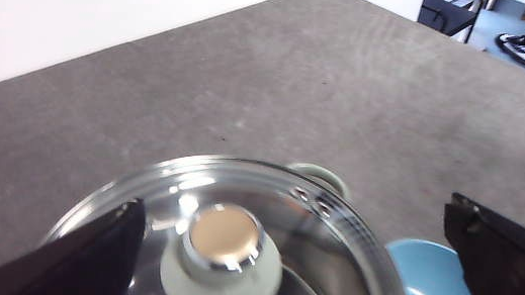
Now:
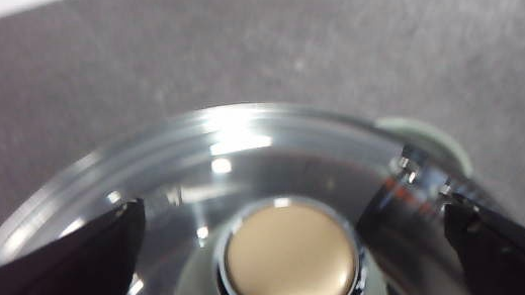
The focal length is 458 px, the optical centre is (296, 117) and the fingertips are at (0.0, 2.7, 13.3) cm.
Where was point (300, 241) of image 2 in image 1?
[229, 227]
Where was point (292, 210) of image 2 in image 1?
[226, 212]
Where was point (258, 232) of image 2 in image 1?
[207, 223]
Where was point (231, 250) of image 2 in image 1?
[192, 231]
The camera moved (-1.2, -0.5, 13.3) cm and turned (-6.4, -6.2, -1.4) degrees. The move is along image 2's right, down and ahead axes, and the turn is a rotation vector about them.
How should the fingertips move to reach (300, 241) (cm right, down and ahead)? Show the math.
Same point in image 1: (229, 227)
Lens distortion: small
With the camera's turn undone = (229, 227) rotated by (6.4, 6.2, 1.4) degrees = (278, 172)
Parallax in y = 172 − 241 = -69 px
Pixels from centre = 172 − 117 = 55 px
Depth = (focal length × move down − pixels from centre × move ahead) / parallax = (458 × (-0.5) − 55 × 13.3) / (-69) = (-229 − 731.5) / (-69) = -960.5 / (-69) = 13.9 cm
Right of the camera = (x − centre x) × depth / focal length = (300 − 296) × 13.9 / 458 = 0.1 cm
Down from the camera = (y − centre y) × depth / focal length = (241 − 117) × 13.9 / 458 = 3.8 cm
From the fingertips = (right, down, depth) − fingertips = (0.1, 3.8, 13.9) − (0.0, 2.7, 13.3) = (0.1, 1.1, 0.6) cm
Would closing now pinch that exact spot? maybe
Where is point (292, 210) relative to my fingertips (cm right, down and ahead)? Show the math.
Same point in image 1: (226, 212)
Lens distortion: small
With the camera's turn undone = (226, 212) rotated by (6.4, 6.2, 1.4) degrees = (275, 158)
Parallax in y = 158 − 210 = -52 px
Pixels from centre = 158 − 117 = 41 px
Depth = (focal length × move down − pixels from centre × move ahead) / parallax = (458 × (-0.5) − 41 × 13.3) / (-52) = (-229 − 545.3) / (-52) = -774.3 / (-52) = 14.9 cm
Right of the camera = (x − centre x) × depth / focal length = (292 − 296) × 14.9 / 458 = -0.1 cm
Down from the camera = (y − centre y) × depth / focal length = (210 − 117) × 14.9 / 458 = 3.0 cm
From the fingertips = (right, down, depth) − fingertips = (-0.1, 3.0, 14.9) − (0.0, 2.7, 13.3) = (-0.1, 0.3, 1.6) cm
Would closing now pinch that exact spot? maybe
